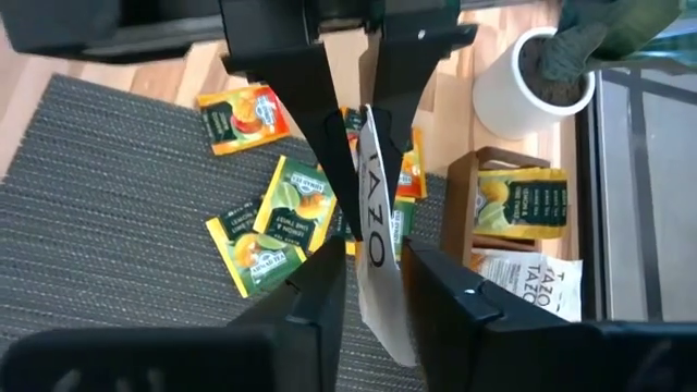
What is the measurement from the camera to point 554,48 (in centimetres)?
31.1

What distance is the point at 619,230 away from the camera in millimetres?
1423

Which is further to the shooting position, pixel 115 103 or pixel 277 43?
pixel 115 103

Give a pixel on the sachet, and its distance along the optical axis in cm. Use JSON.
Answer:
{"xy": [376, 245], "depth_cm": 10.5}

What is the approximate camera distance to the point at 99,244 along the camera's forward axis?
0.30 metres

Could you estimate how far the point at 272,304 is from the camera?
6.5cm

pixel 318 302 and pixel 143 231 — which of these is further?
pixel 143 231

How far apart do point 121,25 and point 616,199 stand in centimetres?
179.8

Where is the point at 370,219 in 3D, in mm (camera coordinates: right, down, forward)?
(7, 8, 106)

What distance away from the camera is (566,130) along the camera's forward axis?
1.396ft

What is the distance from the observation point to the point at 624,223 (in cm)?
143.6

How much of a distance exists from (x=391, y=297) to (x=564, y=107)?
338 mm

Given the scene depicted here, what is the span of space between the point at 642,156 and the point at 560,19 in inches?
65.48

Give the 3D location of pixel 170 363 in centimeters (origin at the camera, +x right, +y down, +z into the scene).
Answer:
(-1.7, 1.6, 3.4)

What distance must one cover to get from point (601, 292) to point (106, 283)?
47.7cm

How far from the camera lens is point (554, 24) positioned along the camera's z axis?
18.03 inches

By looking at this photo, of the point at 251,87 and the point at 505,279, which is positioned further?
the point at 251,87

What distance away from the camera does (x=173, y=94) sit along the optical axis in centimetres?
34.1
